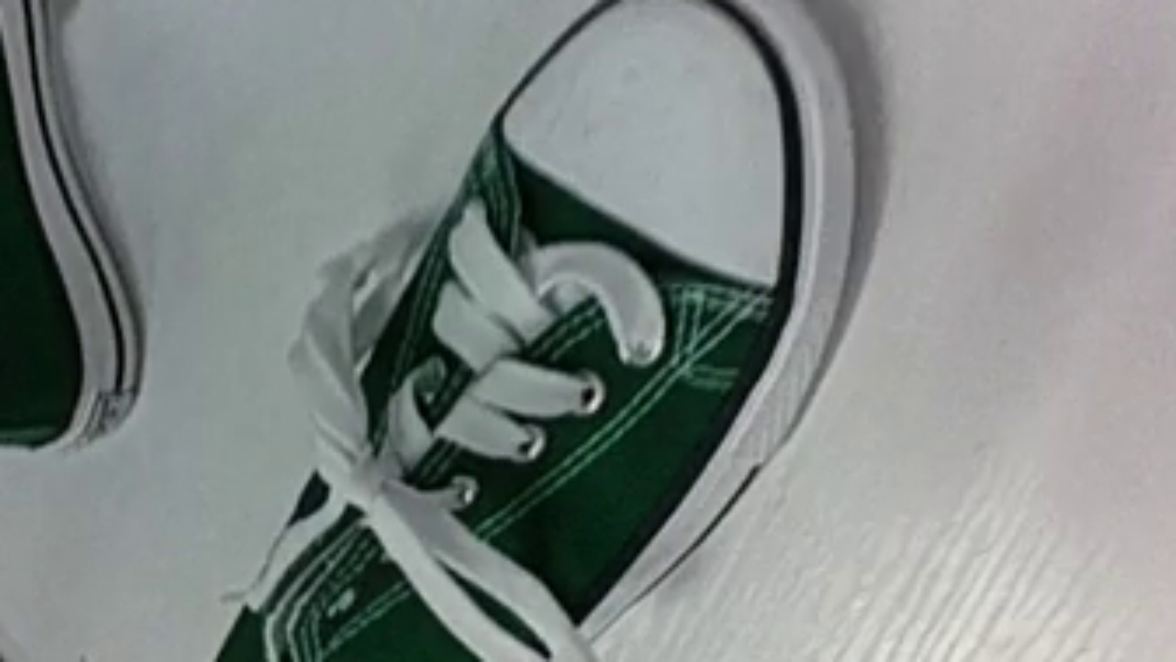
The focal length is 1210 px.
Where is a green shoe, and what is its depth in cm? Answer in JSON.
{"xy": [558, 369], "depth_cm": 24.6}
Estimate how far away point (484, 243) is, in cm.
25.0
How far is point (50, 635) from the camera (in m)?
0.400
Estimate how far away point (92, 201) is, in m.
0.397
